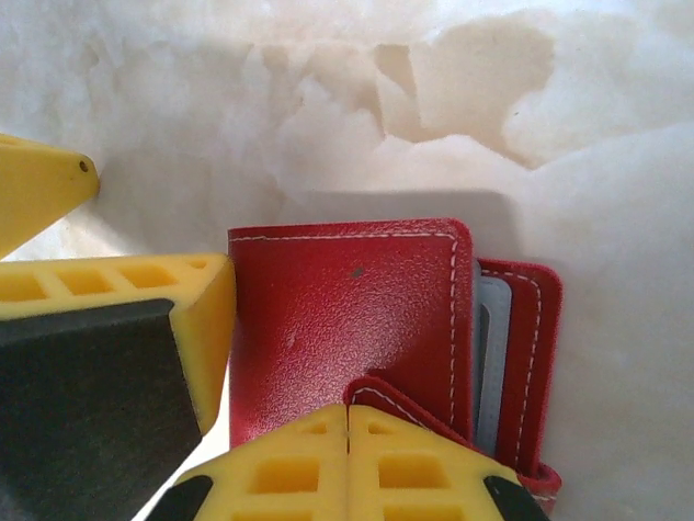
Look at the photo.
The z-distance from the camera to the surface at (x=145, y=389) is 8 centimeters.
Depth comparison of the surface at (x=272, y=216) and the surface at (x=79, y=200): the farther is the surface at (x=79, y=200).
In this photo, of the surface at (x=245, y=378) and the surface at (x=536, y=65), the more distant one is the surface at (x=245, y=378).
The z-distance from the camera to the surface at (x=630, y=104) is 8 centimeters.
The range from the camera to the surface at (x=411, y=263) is 9 centimeters.
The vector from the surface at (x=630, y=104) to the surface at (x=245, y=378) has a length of 11 centimeters.
